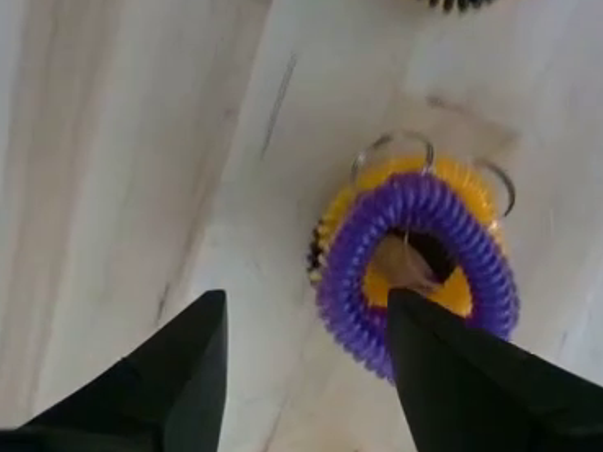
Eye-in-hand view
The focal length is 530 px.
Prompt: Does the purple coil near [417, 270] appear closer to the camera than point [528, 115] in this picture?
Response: Yes.

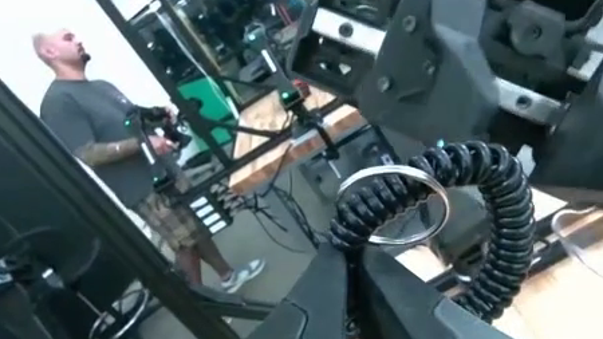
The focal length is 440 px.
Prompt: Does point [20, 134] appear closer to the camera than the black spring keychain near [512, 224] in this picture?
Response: No.

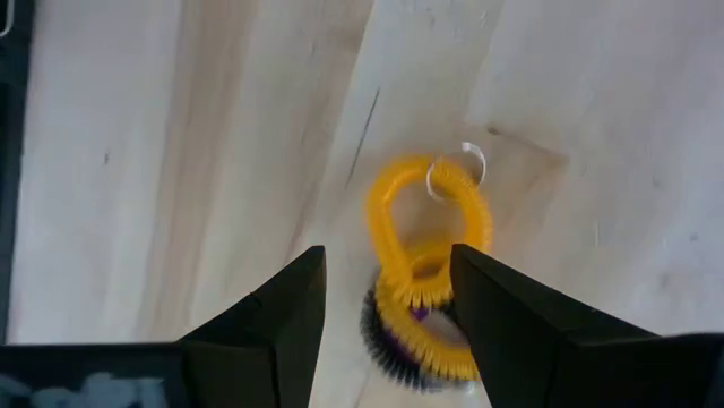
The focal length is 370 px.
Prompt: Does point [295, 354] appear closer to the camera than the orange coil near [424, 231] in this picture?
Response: Yes.

